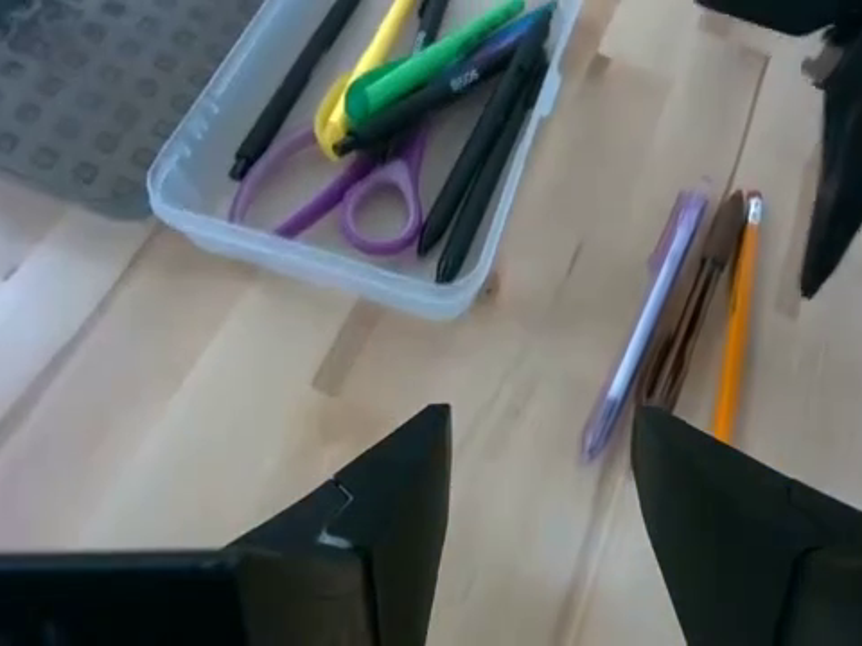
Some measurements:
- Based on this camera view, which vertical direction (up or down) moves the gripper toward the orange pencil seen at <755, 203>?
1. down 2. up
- 2. up
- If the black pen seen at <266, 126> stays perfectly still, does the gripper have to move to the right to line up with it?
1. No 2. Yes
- 1. No
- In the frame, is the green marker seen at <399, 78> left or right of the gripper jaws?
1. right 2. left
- 2. left
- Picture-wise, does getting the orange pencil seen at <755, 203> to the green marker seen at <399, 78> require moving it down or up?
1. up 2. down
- 1. up
